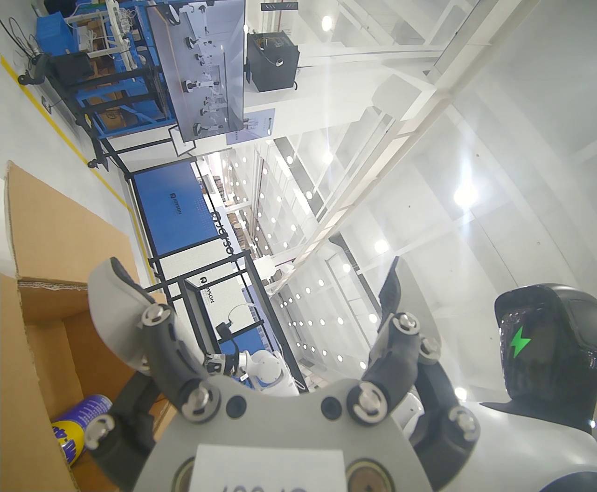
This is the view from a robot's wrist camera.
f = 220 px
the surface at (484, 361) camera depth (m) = 4.08
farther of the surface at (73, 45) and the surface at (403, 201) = surface at (403, 201)
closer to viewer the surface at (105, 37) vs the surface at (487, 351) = surface at (105, 37)
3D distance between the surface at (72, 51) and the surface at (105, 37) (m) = 0.36
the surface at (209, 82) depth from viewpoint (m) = 2.19
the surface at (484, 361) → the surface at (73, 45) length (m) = 7.81
